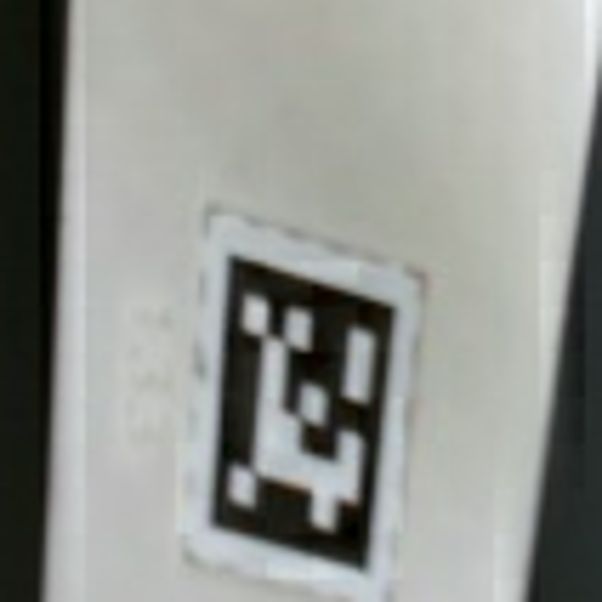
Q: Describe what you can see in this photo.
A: A pale, flat panel fills most of the view, with dark areas along its left and right sides. A black-and-white patterned marker with a white border is on the panel, tilted slightly. The picture is blurry, and there are some faint raised marks to the left of the marker.
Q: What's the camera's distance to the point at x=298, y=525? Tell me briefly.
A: Maybe 10.8 cm.
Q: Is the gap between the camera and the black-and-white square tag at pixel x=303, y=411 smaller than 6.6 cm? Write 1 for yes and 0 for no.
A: 0
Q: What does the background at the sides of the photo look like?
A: It is plain and very dark on both sides.
